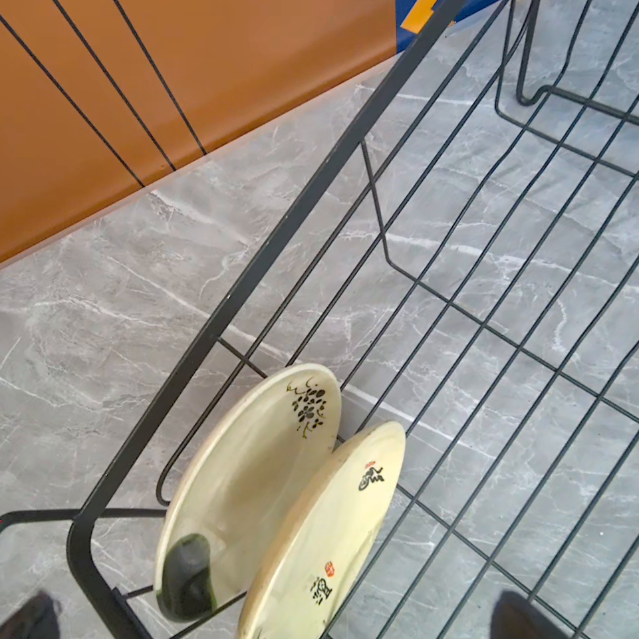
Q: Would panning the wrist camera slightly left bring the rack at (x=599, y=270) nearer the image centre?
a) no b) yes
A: a)
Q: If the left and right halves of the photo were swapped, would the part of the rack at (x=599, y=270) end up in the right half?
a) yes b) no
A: b)
